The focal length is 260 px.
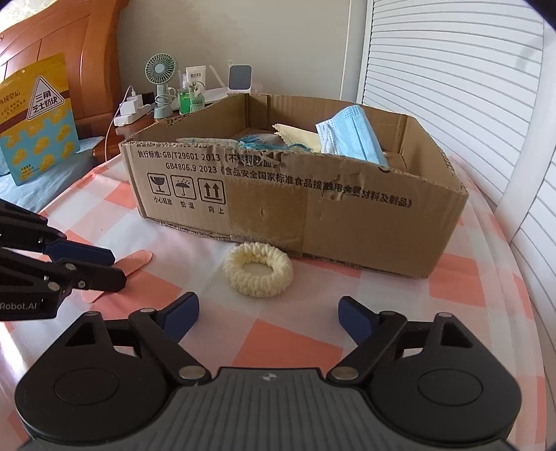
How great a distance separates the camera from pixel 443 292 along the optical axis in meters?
0.163

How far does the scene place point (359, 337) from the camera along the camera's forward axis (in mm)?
113

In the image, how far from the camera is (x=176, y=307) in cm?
11.7

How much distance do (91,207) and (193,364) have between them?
268mm

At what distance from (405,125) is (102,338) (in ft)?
1.298

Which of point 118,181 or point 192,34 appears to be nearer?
point 118,181

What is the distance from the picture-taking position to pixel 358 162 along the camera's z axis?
0.131 meters

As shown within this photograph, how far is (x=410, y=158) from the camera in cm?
27.8

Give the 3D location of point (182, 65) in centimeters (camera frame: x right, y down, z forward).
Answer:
(-31.6, -63.4, 75.9)

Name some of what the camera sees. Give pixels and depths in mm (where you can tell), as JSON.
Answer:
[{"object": "cardboard box", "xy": [348, 222], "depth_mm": 157}, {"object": "cream scrunchie", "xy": [259, 274], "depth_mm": 178}, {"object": "bandage", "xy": [137, 260], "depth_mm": 186}, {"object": "yellow snack bag", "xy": [38, 118]}]

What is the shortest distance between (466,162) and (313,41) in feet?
2.311

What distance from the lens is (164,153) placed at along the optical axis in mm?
166

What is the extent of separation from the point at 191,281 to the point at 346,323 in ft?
0.351

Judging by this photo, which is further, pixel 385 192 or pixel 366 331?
pixel 385 192

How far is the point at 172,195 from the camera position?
0.191m

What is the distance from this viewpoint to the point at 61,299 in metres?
0.103

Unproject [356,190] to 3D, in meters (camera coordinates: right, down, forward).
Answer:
(0.050, -0.027, 0.142)

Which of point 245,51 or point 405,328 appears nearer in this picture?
point 405,328
